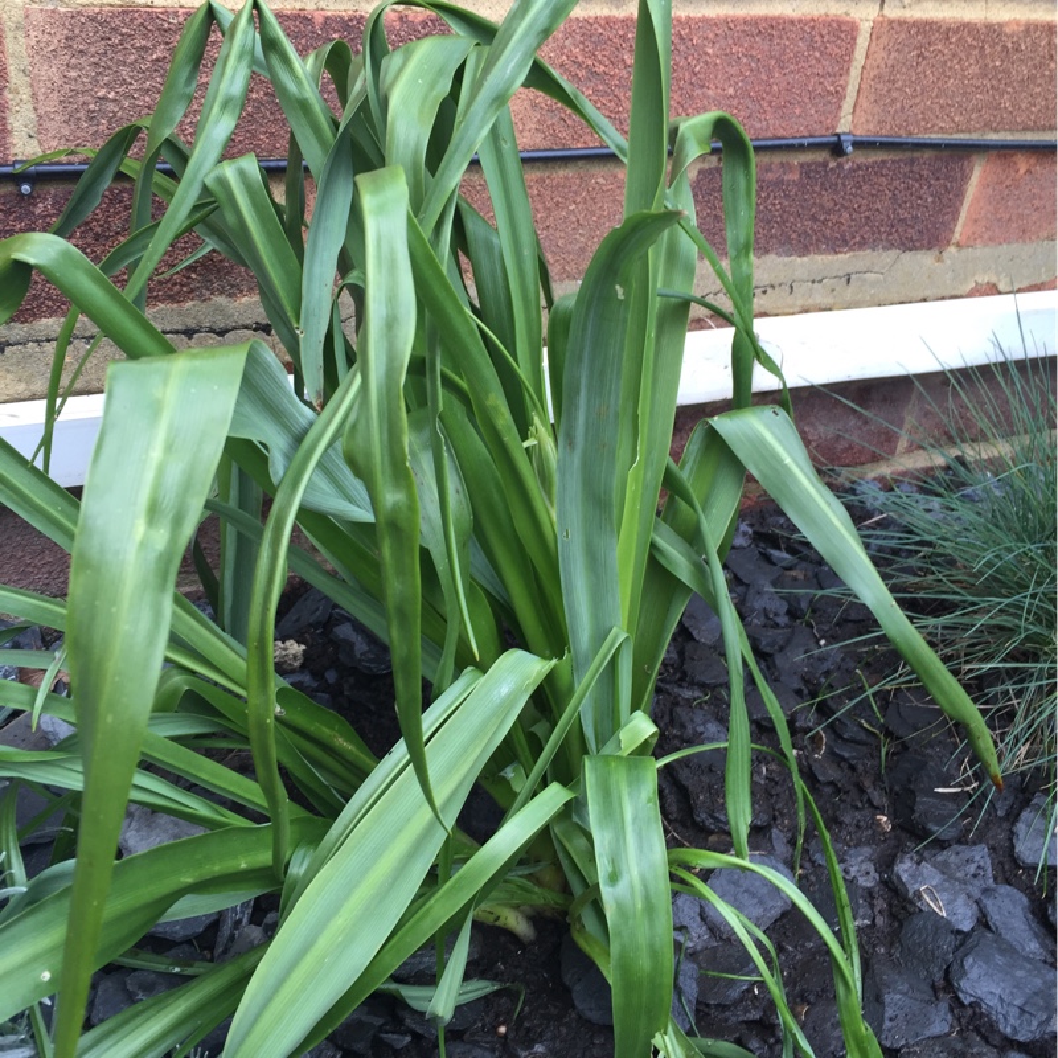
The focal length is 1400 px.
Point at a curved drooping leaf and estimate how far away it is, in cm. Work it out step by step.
Location: (844, 553)
Endpoints: (741, 410), (1000, 788)
Span in pixels = √((1000 − 741)² + (788 − 410)²) = 458 px
Physical span ≈ 19.4 cm
Distance from the camera = focal length × physical span ÷ span in pixels = 1400 × 19.4 ÷ 458 = 59.3 cm
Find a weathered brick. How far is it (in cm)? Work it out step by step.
Location: (135, 69)
Endpoints: (32, 74), (357, 50)
Span in pixels = √((357 − 32)² + (74 − 50)²) = 326 px
Physical span ≈ 16.7 cm
Distance from the camera = focal length × physical span ÷ span in pixels = 1400 × 16.7 ÷ 326 = 71.7 cm
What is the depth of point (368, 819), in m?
0.516
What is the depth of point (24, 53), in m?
0.700
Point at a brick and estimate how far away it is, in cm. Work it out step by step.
Location: (701, 73)
Endpoints: (516, 97), (849, 62)
Span in pixels = √((849 − 516)² + (97 − 62)²) = 335 px
Physical span ≈ 19.8 cm
Distance from the camera = focal length × physical span ÷ span in pixels = 1400 × 19.8 ÷ 335 = 82.7 cm
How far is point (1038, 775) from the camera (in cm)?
73.4
